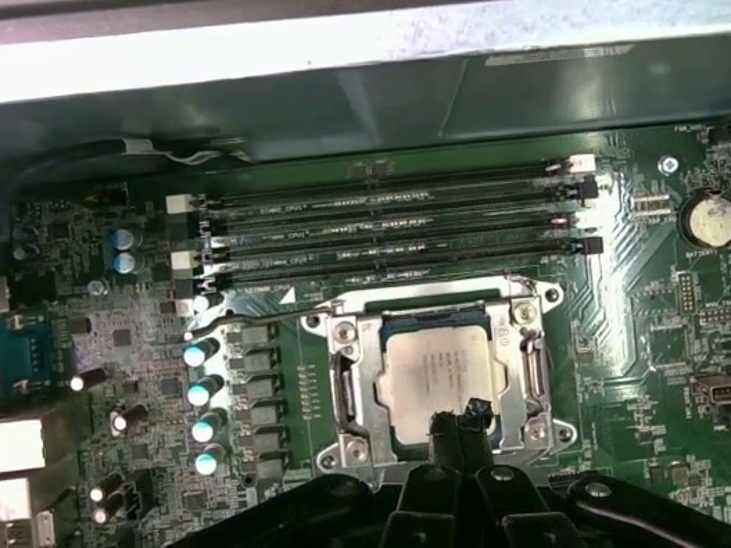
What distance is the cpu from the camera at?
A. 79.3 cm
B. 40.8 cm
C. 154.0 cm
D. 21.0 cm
D.
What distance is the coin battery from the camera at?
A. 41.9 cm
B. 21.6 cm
B.
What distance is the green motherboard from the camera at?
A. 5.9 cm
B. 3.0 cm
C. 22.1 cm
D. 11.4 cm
C.
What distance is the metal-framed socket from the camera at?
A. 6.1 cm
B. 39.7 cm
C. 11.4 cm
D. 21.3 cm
D.
